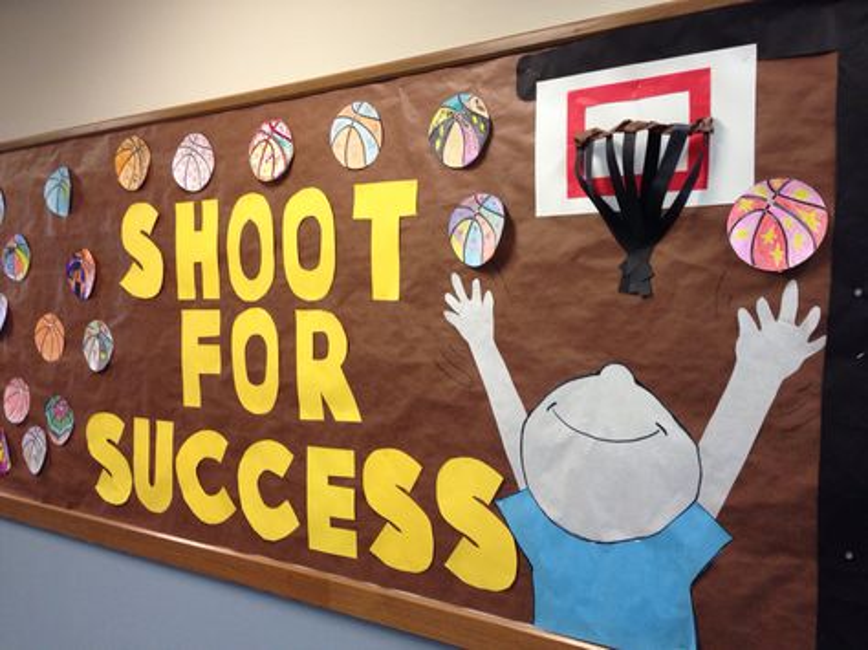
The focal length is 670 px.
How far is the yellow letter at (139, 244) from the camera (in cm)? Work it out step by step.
Opposite edges: (143, 202), (141, 299)
True span ≈ 19.8 cm
Span in pixels = √((143 − 141)² + (299 − 202)²) = 97 px
Distance from the camera = focal length × true span ÷ span in pixels = 670 × 19.8 ÷ 97 = 136.8 cm
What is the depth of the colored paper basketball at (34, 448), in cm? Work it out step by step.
Opposite edges: (35, 425), (35, 476)
True span ≈ 11.9 cm
Span in pixels = 476 − 425 = 51 px
Distance from the camera = focal length × true span ÷ span in pixels = 670 × 11.9 ÷ 51 = 156.3 cm
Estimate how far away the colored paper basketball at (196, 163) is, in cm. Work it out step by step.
Opposite edges: (193, 132), (193, 192)
True span ≈ 11.6 cm
Span in pixels = 192 − 132 = 60 px
Distance from the camera = focal length × true span ÷ span in pixels = 670 × 11.6 ÷ 60 = 129.5 cm
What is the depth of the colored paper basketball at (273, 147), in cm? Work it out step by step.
Opposite edges: (272, 119), (271, 183)
True span ≈ 11.4 cm
Span in pixels = √((272 − 271)² + (183 − 119)²) = 64 px
Distance from the camera = focal length × true span ÷ span in pixels = 670 × 11.4 ÷ 64 = 119.3 cm
